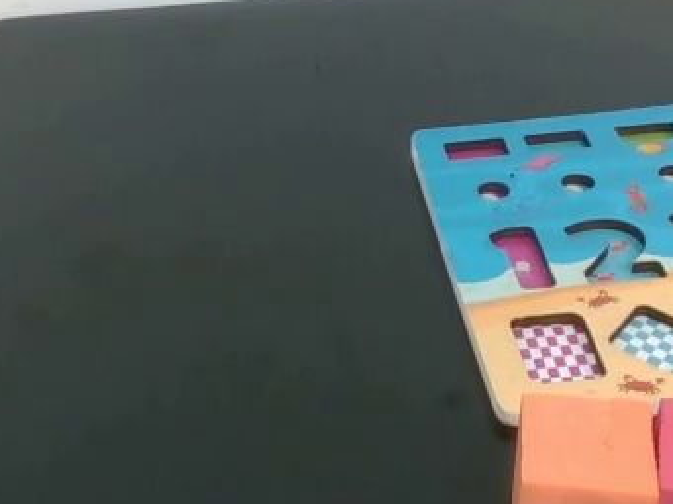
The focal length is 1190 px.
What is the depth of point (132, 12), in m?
0.66
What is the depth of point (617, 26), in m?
0.62
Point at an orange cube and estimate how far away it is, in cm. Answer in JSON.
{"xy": [583, 483], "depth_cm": 32.6}
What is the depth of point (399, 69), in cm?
59.4
